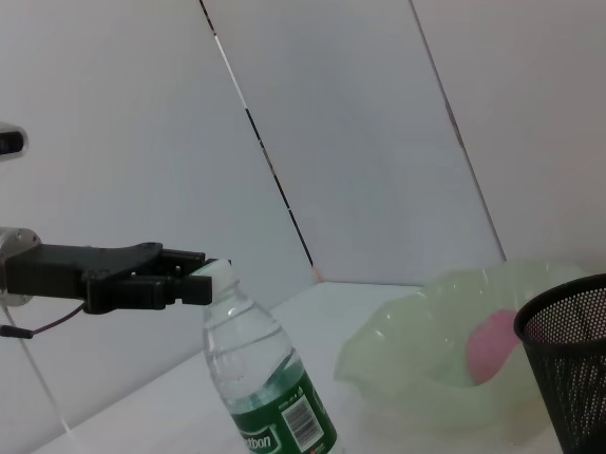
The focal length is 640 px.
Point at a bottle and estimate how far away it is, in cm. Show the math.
Position in the image: (261, 379)
Edges: (216, 389), (294, 349)
Size in the image = √((294 - 216)² + (389 - 349)²) = 88 px
Physical size ≈ 5.9 cm
Distance from the camera = focal length · physical size / size in the image = 640 · 5.9 / 88 = 42.9 cm
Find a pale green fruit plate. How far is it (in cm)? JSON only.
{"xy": [403, 359], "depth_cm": 56.7}
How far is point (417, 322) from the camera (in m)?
0.595
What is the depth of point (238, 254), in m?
0.940
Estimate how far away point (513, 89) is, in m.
0.566
